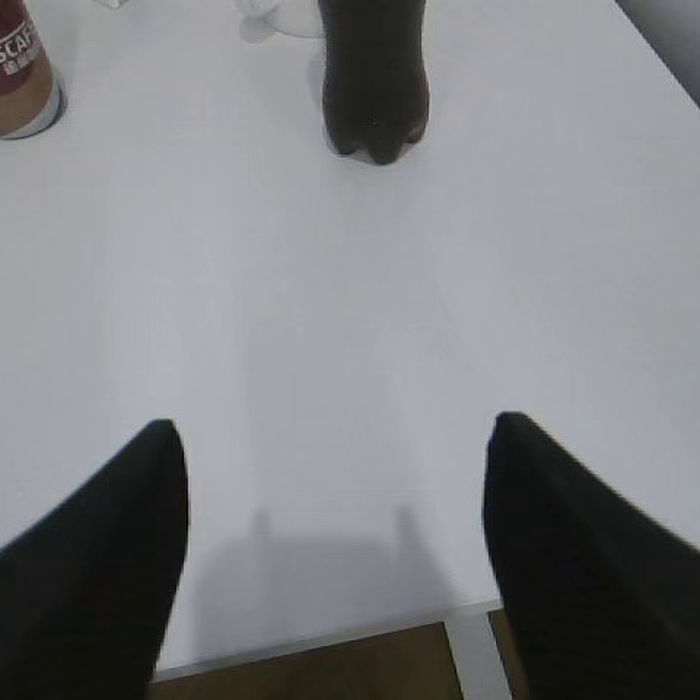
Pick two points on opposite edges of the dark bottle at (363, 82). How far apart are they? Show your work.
Physical size ≈ 5.4 cm
Opposite edges: (323, 84), (426, 80)
Size in the image = √((426 − 323)² + (84 − 80)²) = 103 px
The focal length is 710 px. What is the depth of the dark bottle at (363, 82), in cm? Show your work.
Distance from the camera = focal length × physical size ÷ size in the image = 710 × 5.4 ÷ 103 = 37.2 cm
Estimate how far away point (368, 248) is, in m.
0.368
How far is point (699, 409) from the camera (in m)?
0.307
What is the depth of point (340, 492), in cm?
29.5
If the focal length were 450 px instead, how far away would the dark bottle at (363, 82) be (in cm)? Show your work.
Distance from the camera = focal length × physical size ÷ size in the image = 450 × 5.4 ÷ 103 = 23.6 cm
